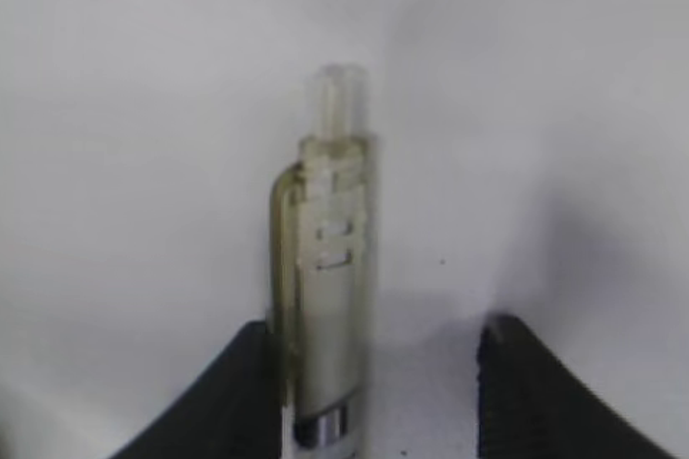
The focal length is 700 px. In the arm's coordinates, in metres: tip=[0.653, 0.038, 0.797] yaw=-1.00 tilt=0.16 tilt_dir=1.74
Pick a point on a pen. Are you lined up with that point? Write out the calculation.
Pen: at (327, 348)
Where the gripper would land: (376, 338)
Error right in the image ≈ -0.006 m
Error up in the image ≈ 0.003 m
Image right, in the arm's axes = (cos(yaw), sin(yaw)) = (cos(-1.00), sin(-1.00)) = (0.540, -0.841)
Image up, in the arm's axes = (-sin(yaw), cos(yaw)) = (0.841, 0.540)
Move = error right × image right + error up × image up = -0.006 × (0.540, -0.841) + 0.003 × (0.841, 0.540) = (-0.001, 0.007) m
Goal = tip + move = (0.653, 0.038) + (-0.001, 0.007) = (0.652, 0.045) m
Distance to move = √((-0.001)² + 0.007²) = 0.007 m
Lined up (within 0.02 m)? 0.007 < 0.02, so yes
